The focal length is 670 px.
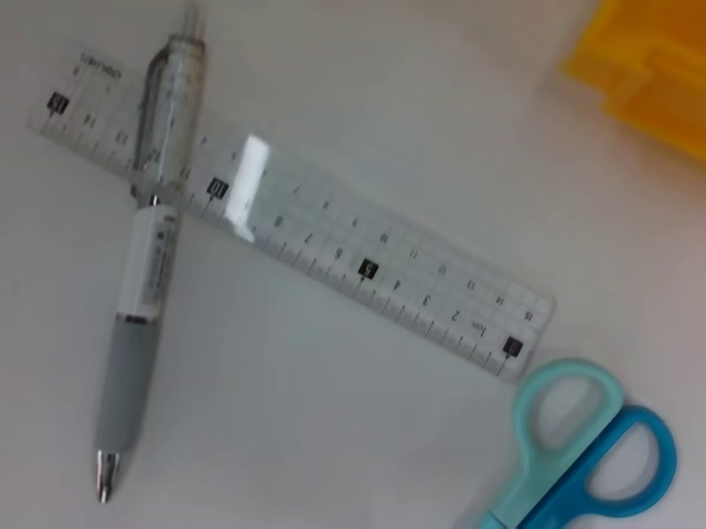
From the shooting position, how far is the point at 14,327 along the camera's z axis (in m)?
0.203

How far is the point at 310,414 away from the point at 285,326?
0.028 m

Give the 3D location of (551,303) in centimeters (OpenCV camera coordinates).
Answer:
(5.8, 1.1, 20.3)

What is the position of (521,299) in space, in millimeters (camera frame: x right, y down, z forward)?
(49, 10, 203)

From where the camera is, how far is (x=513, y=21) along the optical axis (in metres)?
0.205

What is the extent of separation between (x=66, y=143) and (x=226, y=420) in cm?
9.7

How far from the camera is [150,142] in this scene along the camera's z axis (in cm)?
20.0

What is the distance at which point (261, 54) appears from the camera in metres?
0.205

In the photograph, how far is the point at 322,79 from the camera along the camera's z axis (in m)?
0.204

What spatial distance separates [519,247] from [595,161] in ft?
0.114

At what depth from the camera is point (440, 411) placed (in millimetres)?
202

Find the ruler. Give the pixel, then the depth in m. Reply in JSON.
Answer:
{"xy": [331, 248], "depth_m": 0.203}

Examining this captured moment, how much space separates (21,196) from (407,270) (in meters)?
0.119

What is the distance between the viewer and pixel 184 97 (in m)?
0.199

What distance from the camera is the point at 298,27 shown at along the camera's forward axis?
205mm
